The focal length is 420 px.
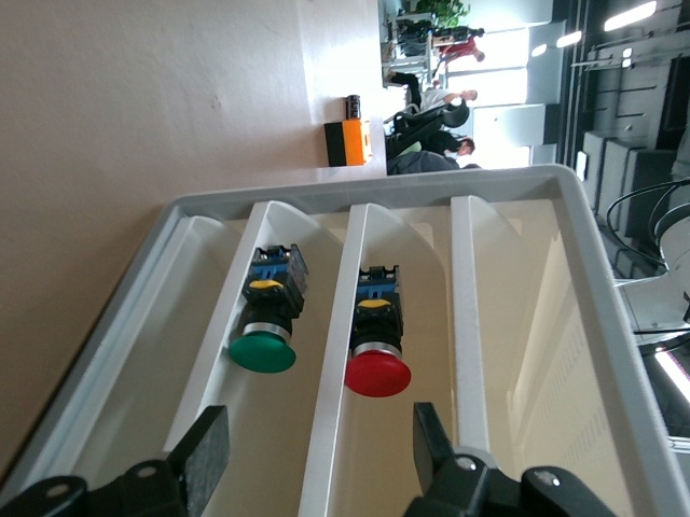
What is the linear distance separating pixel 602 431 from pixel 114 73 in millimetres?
340

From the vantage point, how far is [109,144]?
0.873ft

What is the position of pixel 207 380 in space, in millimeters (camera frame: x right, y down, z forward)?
(-72, 60, 213)

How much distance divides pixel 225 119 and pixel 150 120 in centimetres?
11.1

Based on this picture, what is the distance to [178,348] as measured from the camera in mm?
276

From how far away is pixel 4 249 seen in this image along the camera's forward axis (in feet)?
0.667

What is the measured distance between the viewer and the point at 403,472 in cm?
22.0

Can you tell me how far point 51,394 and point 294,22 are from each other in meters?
0.557

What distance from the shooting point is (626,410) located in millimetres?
167

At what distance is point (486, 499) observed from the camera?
102 mm

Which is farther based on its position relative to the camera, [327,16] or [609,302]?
[327,16]

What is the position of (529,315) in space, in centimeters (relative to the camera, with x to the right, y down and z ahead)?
(13.1, 3.8, 30.1)

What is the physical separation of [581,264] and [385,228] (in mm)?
119

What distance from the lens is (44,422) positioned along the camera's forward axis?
0.220 metres

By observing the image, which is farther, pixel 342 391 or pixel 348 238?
pixel 348 238

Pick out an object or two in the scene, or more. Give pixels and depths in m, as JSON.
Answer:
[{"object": "button", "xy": [376, 361], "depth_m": 0.218}, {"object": "drawer", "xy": [582, 214], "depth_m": 0.234}]

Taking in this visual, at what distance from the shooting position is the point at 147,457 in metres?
0.241

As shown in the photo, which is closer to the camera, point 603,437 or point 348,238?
point 603,437
